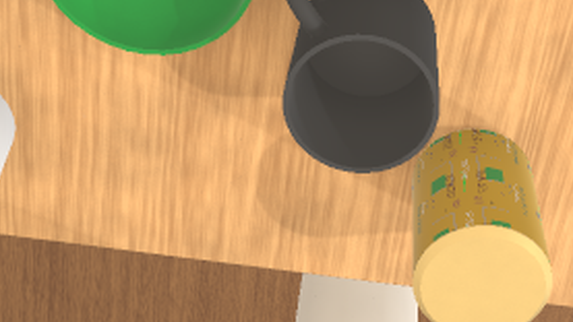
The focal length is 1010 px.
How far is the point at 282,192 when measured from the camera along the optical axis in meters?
0.64

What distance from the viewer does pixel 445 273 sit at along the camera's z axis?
52.2 centimetres

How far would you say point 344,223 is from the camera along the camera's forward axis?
0.65m

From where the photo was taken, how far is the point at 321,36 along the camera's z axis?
498mm

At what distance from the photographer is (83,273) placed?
1473 mm

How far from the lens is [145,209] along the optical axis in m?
0.66

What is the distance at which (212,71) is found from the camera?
0.60 metres

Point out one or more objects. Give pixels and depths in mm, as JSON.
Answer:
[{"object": "can", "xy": [476, 236], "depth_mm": 509}, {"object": "mug", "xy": [358, 81], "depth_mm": 589}]

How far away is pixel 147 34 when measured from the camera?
564 mm
